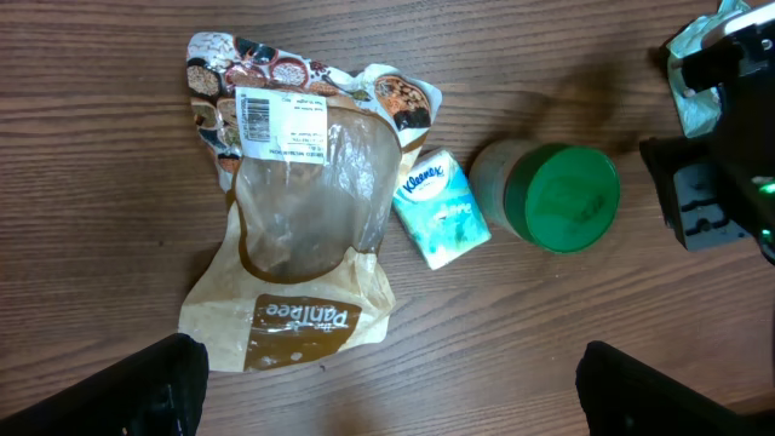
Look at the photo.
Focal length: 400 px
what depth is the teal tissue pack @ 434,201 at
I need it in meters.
0.275 meters
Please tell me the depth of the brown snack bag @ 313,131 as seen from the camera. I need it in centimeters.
22.1 centimeters
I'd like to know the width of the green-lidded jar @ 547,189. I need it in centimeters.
6.1 centimeters
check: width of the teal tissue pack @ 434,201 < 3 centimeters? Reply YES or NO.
NO
